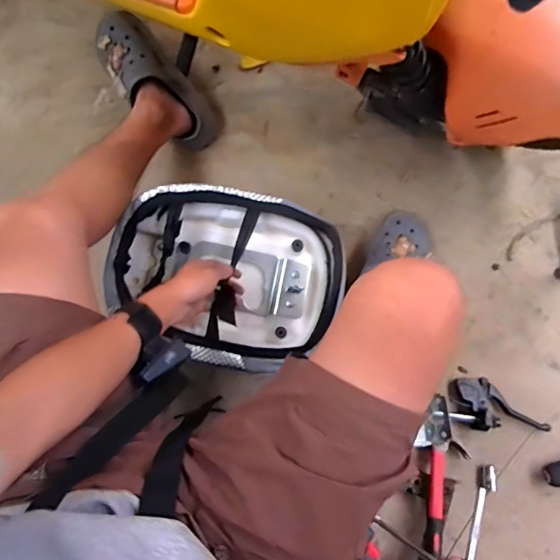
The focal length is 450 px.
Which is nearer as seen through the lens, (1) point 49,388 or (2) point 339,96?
(1) point 49,388

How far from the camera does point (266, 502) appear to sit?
383mm

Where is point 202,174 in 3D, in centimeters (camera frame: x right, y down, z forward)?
(-15.1, -20.4, 87.4)

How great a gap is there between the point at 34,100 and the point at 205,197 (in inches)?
16.81

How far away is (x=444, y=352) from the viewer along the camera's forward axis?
36.5 cm

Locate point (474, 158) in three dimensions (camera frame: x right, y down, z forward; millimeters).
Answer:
(372, -233, 863)

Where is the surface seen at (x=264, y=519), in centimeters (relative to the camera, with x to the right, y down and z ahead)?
(-1.3, 20.3, 38.2)

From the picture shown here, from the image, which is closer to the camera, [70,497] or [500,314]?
[70,497]

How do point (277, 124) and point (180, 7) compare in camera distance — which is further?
point (277, 124)

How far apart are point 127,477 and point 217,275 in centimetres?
27.7

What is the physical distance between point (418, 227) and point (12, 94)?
0.80 metres

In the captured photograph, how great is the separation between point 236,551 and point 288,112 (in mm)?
755

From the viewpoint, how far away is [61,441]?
0.46m

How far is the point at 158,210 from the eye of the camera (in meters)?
0.70

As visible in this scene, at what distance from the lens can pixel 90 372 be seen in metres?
0.46

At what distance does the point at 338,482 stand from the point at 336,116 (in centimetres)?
72.3

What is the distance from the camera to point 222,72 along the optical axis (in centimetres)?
90.7

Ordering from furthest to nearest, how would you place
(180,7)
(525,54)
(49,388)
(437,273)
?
(180,7), (525,54), (49,388), (437,273)

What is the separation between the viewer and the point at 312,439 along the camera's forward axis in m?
0.36

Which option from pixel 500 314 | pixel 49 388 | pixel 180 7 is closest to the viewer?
pixel 49 388

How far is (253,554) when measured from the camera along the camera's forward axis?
390mm

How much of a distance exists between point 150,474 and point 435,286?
1.042 feet

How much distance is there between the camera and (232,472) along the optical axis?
1.299 feet
